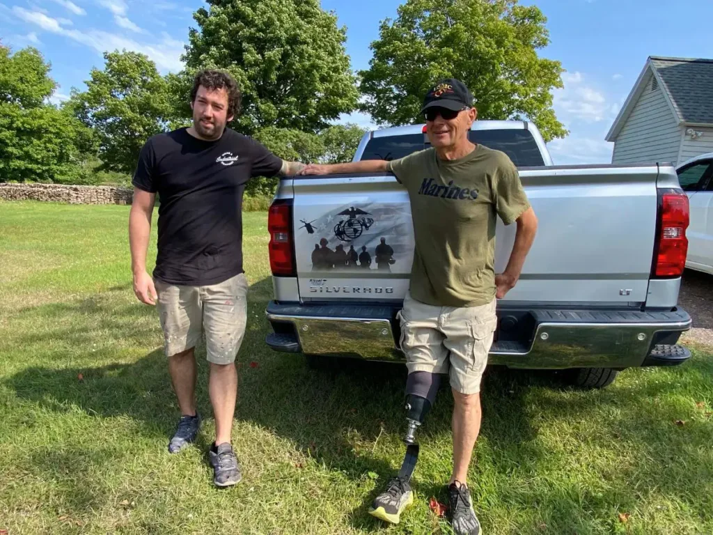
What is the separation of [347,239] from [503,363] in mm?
1017

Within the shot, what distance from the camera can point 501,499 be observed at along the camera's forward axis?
7.31 feet

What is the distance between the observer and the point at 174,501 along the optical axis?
2234 mm

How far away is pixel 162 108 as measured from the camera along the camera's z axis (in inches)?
1469

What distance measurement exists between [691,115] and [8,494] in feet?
57.0

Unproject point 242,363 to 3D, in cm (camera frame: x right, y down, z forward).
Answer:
(-94, 80, 381)

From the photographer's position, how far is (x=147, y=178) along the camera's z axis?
7.75 feet

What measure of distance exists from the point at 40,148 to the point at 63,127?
2.35m

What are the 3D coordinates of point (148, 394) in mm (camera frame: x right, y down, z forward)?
(-1468, 898, 3258)

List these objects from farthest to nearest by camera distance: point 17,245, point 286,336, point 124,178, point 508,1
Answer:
1. point 124,178
2. point 508,1
3. point 17,245
4. point 286,336

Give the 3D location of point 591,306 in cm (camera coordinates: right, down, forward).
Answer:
(119, 20, 233)

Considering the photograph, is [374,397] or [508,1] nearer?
[374,397]

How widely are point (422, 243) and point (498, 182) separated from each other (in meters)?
0.43

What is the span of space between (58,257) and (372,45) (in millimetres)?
23430

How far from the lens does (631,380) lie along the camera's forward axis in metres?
3.33

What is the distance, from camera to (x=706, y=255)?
16.9ft

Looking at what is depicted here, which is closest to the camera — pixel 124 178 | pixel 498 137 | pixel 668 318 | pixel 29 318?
pixel 668 318

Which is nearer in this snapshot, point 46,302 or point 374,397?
point 374,397

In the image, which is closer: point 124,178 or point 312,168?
point 312,168

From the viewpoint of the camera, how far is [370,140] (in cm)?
443

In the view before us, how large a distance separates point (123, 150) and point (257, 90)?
18.5m

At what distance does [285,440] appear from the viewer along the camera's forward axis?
2715 mm

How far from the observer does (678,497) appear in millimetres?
2184
